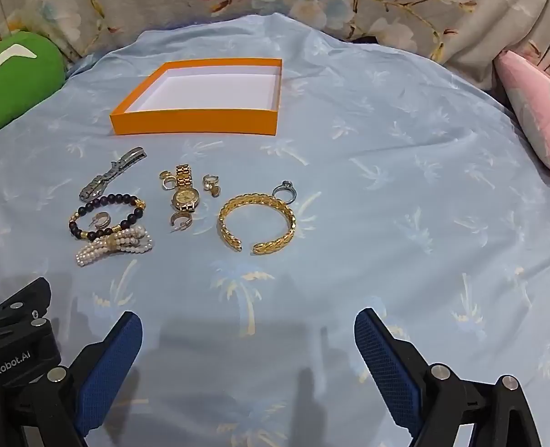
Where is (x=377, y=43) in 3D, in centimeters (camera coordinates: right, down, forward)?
(25.3, -42.9, 54.2)

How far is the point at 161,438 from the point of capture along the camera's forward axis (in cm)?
11.2

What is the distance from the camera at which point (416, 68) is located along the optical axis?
49.1 cm

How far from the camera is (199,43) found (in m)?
0.478

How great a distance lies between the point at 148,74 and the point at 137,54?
0.102 meters

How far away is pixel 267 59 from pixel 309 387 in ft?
1.508

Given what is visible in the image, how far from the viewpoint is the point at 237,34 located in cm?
47.9

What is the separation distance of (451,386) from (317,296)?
4.86 inches

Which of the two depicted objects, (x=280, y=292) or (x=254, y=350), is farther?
(x=280, y=292)

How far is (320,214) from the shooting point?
232mm

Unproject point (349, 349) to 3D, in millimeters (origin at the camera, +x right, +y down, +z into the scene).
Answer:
(47, 76, 157)

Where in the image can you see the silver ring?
[284, 186]

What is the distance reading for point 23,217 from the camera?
0.210 meters

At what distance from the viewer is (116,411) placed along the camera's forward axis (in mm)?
117

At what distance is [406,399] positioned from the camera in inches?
2.58

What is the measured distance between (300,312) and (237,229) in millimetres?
81
